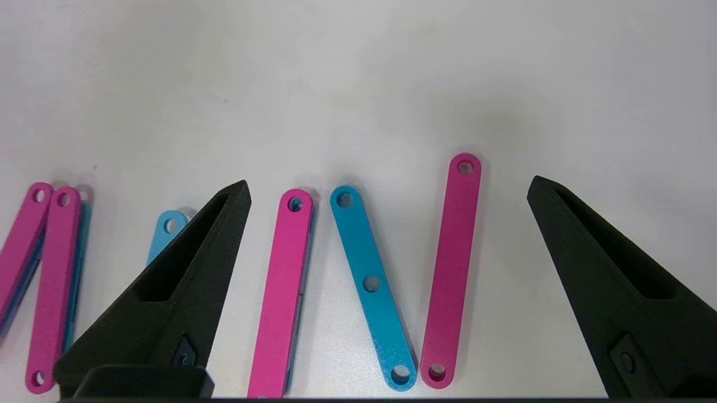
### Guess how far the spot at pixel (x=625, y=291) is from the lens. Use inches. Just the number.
3.1

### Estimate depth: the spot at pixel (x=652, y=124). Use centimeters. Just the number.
19.9

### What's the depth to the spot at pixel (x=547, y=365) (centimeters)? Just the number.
18.8

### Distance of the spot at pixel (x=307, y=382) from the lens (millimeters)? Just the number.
206

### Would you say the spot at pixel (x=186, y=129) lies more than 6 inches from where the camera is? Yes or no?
Yes.

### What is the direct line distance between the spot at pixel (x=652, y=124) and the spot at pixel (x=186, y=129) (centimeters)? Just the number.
28.2

